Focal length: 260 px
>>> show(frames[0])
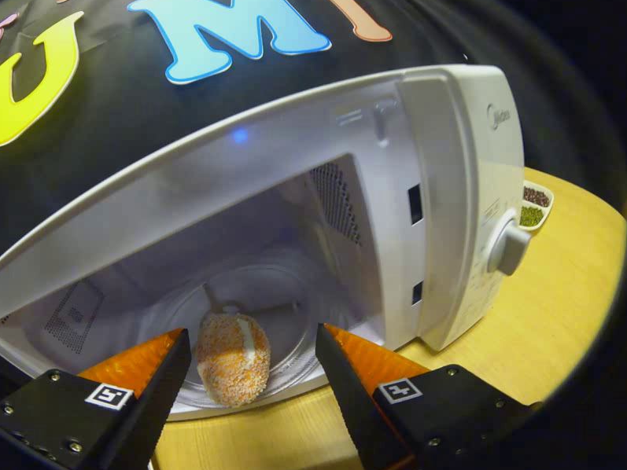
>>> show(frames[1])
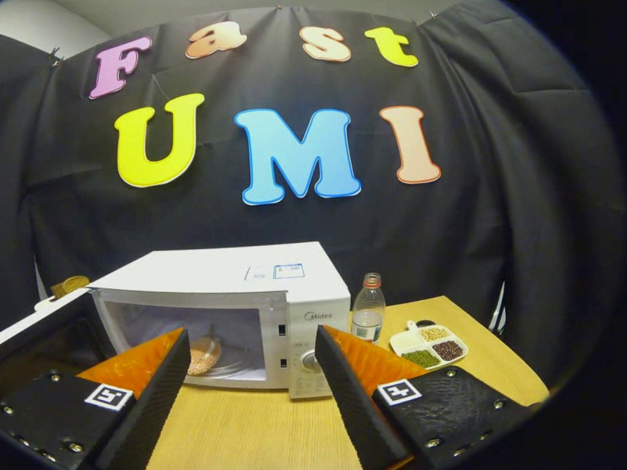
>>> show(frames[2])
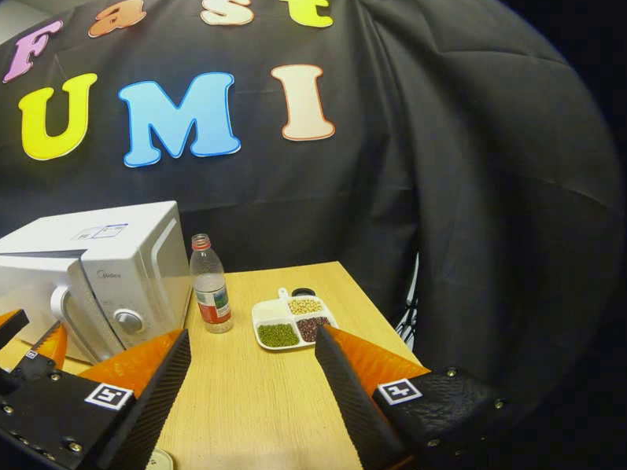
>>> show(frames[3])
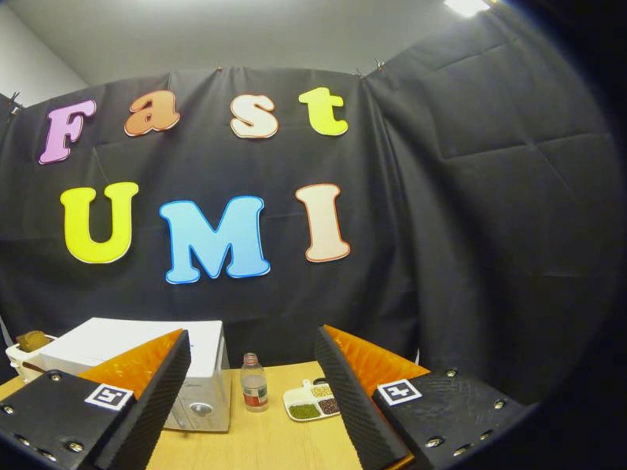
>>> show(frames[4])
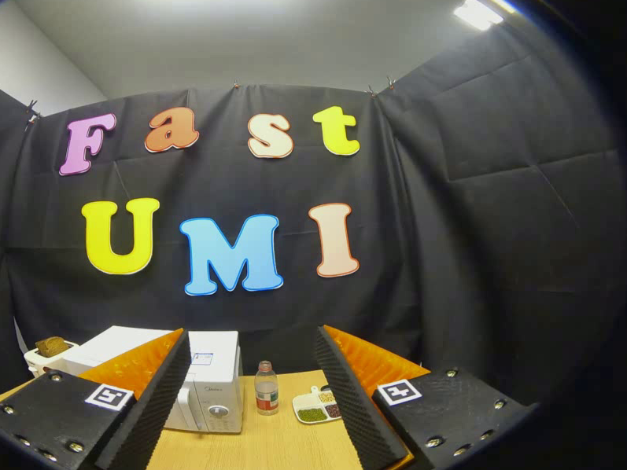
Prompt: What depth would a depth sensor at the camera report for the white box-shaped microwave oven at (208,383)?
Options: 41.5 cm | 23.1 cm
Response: 41.5 cm

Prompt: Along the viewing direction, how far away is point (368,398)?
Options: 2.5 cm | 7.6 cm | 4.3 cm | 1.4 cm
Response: 7.6 cm

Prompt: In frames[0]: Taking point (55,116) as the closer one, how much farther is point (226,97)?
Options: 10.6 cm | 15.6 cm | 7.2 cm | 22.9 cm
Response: 22.9 cm

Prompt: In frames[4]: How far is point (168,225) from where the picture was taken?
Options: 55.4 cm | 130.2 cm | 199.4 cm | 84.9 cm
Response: 84.9 cm

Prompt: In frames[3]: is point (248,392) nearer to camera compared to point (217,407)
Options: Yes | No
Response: No

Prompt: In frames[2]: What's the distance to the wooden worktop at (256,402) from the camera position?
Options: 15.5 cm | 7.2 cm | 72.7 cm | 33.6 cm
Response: 33.6 cm

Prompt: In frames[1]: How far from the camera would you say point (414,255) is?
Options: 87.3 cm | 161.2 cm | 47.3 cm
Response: 87.3 cm

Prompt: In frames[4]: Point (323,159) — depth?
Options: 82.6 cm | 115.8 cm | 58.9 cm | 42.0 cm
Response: 115.8 cm

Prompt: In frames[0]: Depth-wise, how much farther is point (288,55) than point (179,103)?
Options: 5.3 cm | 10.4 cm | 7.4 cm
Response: 7.4 cm

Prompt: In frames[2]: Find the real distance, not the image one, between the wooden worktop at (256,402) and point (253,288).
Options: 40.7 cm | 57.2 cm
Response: 40.7 cm

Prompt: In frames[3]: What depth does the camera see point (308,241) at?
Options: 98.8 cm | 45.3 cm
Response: 98.8 cm

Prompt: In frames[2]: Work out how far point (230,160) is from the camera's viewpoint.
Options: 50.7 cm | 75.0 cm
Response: 75.0 cm

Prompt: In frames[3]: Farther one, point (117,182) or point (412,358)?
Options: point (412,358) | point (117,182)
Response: point (412,358)

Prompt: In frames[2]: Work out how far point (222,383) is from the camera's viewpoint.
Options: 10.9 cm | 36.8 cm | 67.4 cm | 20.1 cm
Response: 36.8 cm

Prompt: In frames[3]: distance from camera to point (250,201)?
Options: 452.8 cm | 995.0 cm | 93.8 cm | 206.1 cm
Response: 93.8 cm

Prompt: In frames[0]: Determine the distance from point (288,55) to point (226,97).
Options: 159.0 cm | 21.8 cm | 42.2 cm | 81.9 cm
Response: 21.8 cm

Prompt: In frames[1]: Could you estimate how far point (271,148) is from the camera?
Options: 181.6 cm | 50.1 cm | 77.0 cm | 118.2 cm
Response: 77.0 cm

